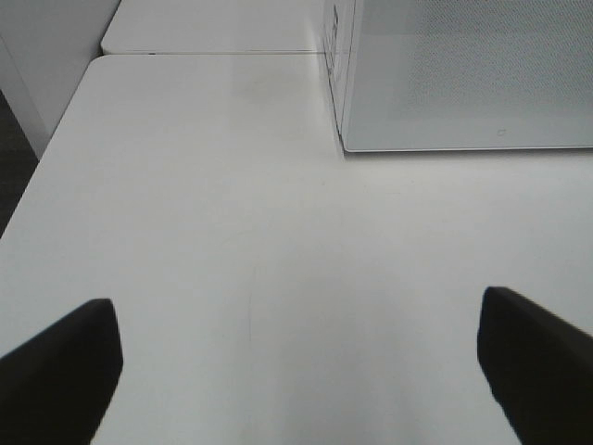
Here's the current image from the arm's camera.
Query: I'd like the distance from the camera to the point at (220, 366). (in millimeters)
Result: Looks like 366 millimeters.
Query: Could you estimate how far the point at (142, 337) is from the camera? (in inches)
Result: Looks like 15.0 inches.
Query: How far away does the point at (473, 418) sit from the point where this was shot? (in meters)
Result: Roughly 0.342 meters from the viewpoint.
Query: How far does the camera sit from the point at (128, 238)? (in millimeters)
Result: Roughly 453 millimeters.
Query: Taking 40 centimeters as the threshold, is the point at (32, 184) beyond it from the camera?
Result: yes
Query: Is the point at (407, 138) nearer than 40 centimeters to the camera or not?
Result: no
